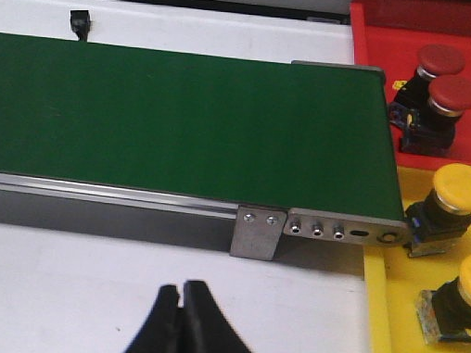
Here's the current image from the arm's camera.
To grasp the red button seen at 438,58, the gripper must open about 3.4 cm.
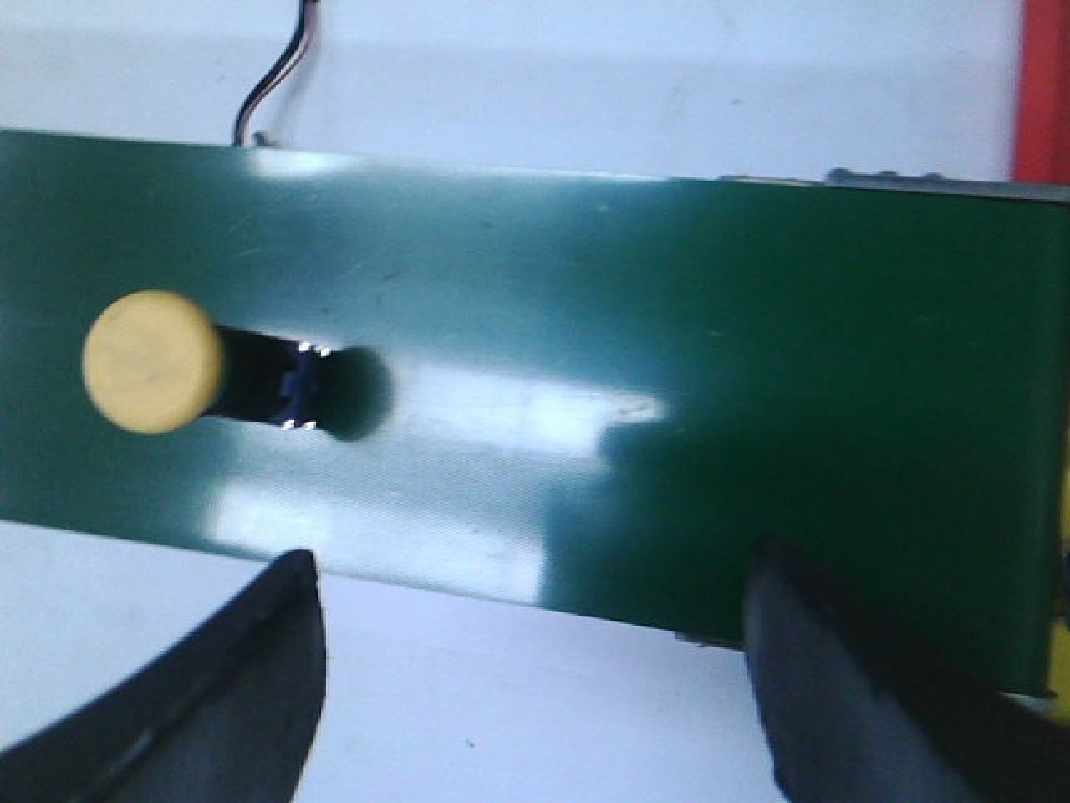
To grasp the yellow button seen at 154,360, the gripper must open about 2.8 cm.
